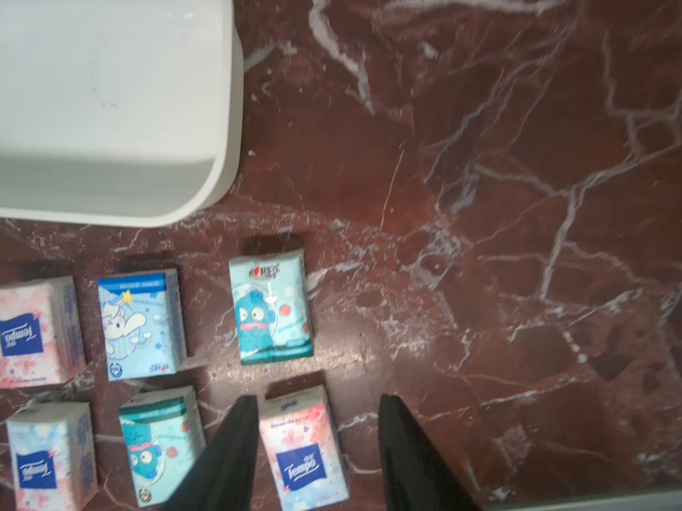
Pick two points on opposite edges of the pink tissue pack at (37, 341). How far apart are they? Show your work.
Physical size ≈ 7.4 cm
Opposite edges: (28, 282), (44, 384)
Size in the image = √((44 - 28)² + (384 - 282)²) = 103 px
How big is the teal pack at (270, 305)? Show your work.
Physical size ≈ 7.4 cm
Opposite edges: (265, 255), (277, 361)
Size in the image = √((277 - 265)² + (361 - 255)²) = 107 px
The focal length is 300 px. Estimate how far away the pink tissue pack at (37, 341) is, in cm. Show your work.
Distance = focal length × physical size / size in the image = 300 × 7.4 / 103 = 21.6 cm
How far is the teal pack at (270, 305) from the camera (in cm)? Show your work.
Distance = focal length × physical size / size in the image = 300 × 7.4 / 107 = 20.7 cm
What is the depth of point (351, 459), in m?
0.254
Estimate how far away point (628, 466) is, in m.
0.241
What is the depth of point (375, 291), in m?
0.243
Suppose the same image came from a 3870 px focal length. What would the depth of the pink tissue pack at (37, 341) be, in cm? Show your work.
Distance = focal length × physical size / size in the image = 3870 × 7.4 / 103 = 278.0 cm
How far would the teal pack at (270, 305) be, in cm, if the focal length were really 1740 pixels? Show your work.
Distance = focal length × physical size / size in the image = 1740 × 7.4 / 107 = 120.3 cm
